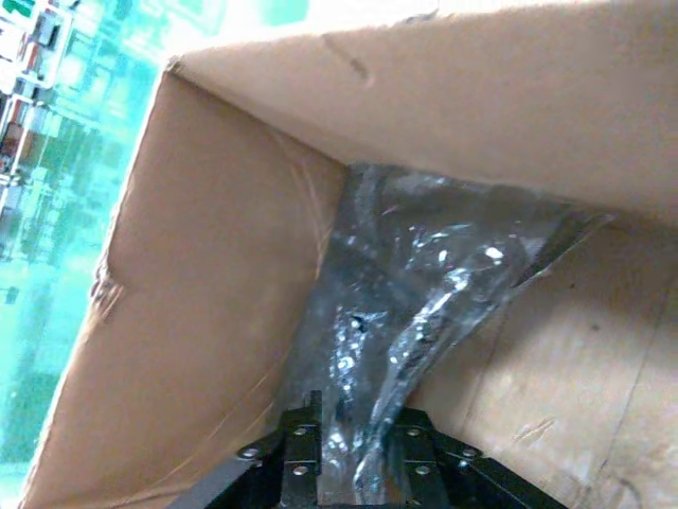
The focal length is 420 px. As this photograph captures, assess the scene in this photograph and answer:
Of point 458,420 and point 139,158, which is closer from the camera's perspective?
point 139,158

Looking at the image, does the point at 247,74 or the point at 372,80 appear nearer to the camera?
the point at 372,80

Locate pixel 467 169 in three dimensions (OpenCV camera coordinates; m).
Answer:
(0.058, -0.037, 0.182)

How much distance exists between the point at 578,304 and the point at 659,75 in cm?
14.3

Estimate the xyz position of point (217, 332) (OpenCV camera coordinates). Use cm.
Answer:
(-6.8, 4.6, 23.7)

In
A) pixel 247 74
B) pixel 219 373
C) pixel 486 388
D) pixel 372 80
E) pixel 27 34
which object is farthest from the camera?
pixel 27 34

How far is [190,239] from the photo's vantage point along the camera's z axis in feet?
0.69

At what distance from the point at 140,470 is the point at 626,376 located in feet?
0.81

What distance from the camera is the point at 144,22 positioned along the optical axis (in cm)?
333.2

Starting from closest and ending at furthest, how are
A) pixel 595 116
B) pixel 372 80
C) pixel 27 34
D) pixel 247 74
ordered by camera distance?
pixel 595 116 < pixel 372 80 < pixel 247 74 < pixel 27 34

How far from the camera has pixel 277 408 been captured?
0.29 meters

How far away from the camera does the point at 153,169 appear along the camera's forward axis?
0.19m

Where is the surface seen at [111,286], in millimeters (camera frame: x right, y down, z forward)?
(-102, 16, 188)

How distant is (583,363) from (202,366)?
196 mm

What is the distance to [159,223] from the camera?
0.20m

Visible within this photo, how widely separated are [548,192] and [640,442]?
11.0cm

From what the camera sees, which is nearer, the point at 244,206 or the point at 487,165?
the point at 487,165

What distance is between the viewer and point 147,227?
193 millimetres

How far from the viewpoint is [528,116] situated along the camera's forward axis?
11.1cm

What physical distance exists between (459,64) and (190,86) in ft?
0.45

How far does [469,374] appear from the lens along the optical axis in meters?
0.22

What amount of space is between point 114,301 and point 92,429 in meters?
0.07

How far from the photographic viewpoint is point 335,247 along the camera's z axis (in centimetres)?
27.2
